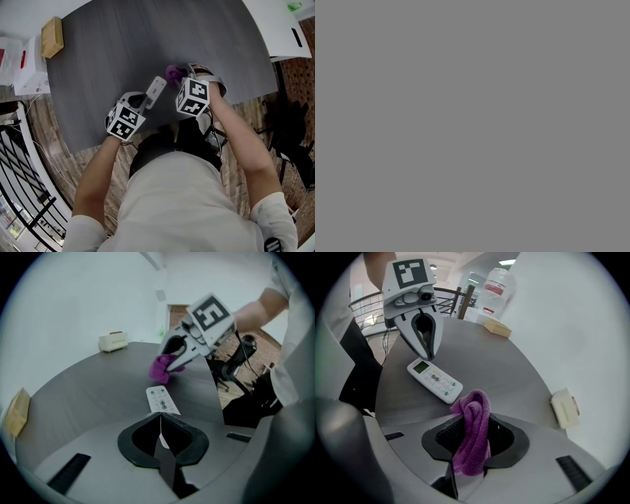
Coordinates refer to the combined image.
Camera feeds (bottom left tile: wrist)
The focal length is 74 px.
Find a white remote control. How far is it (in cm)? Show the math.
Pixel: (162, 400)
Endpoints: (150, 409), (171, 397)
Size in pixels = √((171 - 150)² + (409 - 397)²) = 24 px
Physical size ≈ 5.3 cm
Distance from the camera = focal length · physical size / size in pixels = 74 · 5.3 / 24 = 16.3 cm
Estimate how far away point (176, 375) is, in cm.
26.5
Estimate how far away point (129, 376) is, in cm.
25.6
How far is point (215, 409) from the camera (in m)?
0.149
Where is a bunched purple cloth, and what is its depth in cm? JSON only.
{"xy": [160, 367], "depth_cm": 18.1}
